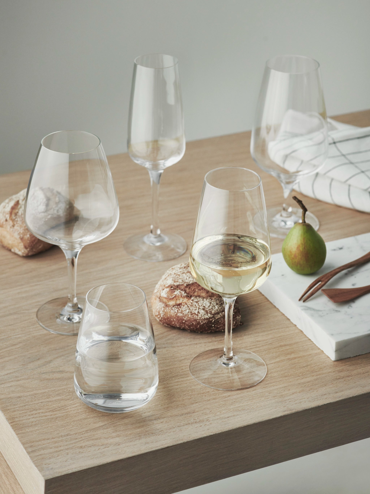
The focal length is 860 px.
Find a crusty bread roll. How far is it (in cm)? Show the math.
Pixel: (189, 303)
Endpoints: (156, 286), (236, 326)
Apparent size = sqrt((236 - 156)^2 + (326 - 286)^2) = 89 px
Physical size: about 9.9 cm
Distance from the camera = focal length * physical size / apparent size = 860 * 9.9 / 89 = 95.7 cm
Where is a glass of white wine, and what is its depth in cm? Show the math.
Pixel: (231, 268)
Endpoints: (227, 388), (233, 167)
Apparent size = sqrt((233 - 227)^2 + (388 - 167)^2) = 221 px
Physical size: about 21.2 cm
Distance from the camera = focal length * physical size / apparent size = 860 * 21.2 / 221 = 82.5 cm
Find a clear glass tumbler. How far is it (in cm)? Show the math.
Pixel: (116, 350)
Endpoints: (116, 283), (116, 412)
Apparent size = 412 - 283 = 129 px
Physical size: about 12.1 cm
Distance from the camera = focal length * physical size / apparent size = 860 * 12.1 / 129 = 80.7 cm
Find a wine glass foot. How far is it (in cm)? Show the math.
Pixel: (228, 372)
Endpoints: (189, 368), (266, 371)
Apparent size = sqrt((266 - 189)^2 + (371 - 368)^2) = 77 px
Physical size: about 7.9 cm
Distance from the camera = focal length * physical size / apparent size = 860 * 7.9 / 77 = 88.2 cm
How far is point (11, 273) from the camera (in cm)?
104.8
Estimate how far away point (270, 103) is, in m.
1.126
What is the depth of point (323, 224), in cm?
117.9
